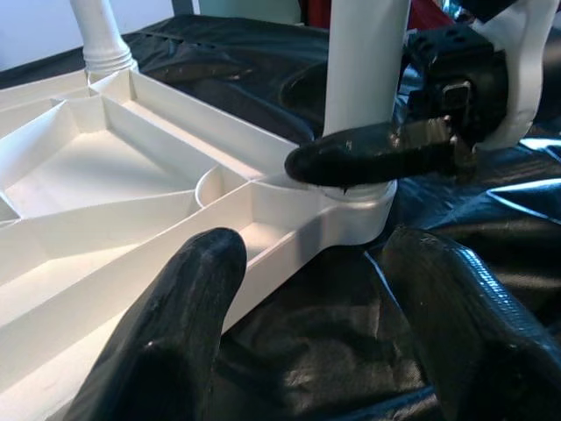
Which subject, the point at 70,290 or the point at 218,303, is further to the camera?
the point at 70,290

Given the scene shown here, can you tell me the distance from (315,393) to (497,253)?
0.128 meters

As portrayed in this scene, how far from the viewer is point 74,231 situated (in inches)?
7.55

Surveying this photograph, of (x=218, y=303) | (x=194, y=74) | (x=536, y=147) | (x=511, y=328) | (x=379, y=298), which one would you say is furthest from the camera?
(x=194, y=74)

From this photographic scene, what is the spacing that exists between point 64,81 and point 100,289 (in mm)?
257

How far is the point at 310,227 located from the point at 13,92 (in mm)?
288

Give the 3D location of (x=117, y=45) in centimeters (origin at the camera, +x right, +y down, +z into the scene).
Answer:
(-16.7, -16.7, 35.4)

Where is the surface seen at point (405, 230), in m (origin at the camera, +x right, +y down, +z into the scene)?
(0.034, 0.005, 0.099)

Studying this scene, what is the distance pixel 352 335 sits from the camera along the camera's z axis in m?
0.168

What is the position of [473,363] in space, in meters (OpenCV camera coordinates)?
(0.033, 0.027, 0.062)

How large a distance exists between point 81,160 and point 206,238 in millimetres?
240

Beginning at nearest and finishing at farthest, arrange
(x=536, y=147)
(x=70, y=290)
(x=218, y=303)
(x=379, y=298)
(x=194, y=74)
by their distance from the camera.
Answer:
(x=218, y=303) < (x=70, y=290) < (x=379, y=298) < (x=536, y=147) < (x=194, y=74)

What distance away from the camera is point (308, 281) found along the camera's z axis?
0.637 feet

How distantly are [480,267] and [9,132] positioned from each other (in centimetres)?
33.3

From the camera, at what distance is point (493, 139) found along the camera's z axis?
0.173m

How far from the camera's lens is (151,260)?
17.7 centimetres

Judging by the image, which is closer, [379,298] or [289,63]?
[379,298]

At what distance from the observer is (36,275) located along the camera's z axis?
0.181 m

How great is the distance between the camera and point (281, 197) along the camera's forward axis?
211 mm

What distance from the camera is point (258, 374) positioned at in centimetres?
15.9

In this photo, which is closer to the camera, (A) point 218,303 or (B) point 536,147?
(A) point 218,303

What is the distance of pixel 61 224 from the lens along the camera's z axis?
190 mm

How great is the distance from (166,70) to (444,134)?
393 mm
